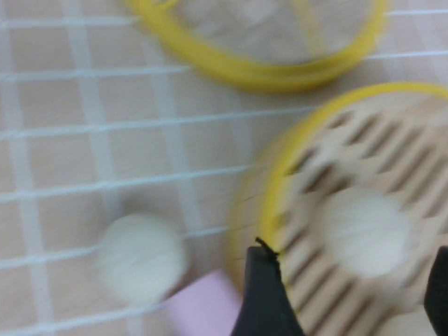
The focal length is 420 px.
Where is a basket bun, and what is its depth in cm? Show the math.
Location: (363, 231)
Edge pixels: (342, 265), (391, 197)
Apparent size = √((391 − 342)² + (265 − 197)²) = 84 px
True size ≈ 4.7 cm
Depth = focal length × true size / apparent size = 420 × 4.7 / 84 = 23.5 cm
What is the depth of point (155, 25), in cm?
28.1
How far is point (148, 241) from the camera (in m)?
0.22
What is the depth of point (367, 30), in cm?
32.3
